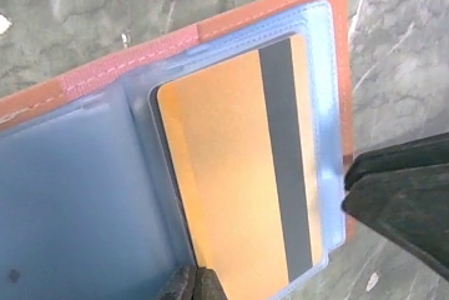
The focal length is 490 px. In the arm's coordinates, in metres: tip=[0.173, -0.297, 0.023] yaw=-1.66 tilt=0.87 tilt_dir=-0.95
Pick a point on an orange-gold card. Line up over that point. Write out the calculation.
Orange-gold card: pixel (236, 118)
Spot straight below the gripper: (187, 266)
Gap right in the picture ≈ 0.009 m
Gap up in the picture ≈ 0.048 m
Picture right, in the arm's axes = (cos(yaw), sin(yaw)) = (cos(-1.66), sin(-1.66)) = (-0.089, -0.996)
Picture up, in the arm's axes = (-sin(yaw), cos(yaw)) = (0.996, -0.089)
Move = gap right * picture right + gap up * picture up = 0.009 * (-0.089, -0.996) + 0.048 * (0.996, -0.089) = (0.047, -0.013) m
Target = tip + move = (0.173, -0.297) + (0.047, -0.013) = (0.220, -0.310) m
Distance to move = sqrt(0.047^2 + (-0.013)^2) = 0.049 m
Lined up already (within 0.02 m)? 0.049 >= 0.02, so no
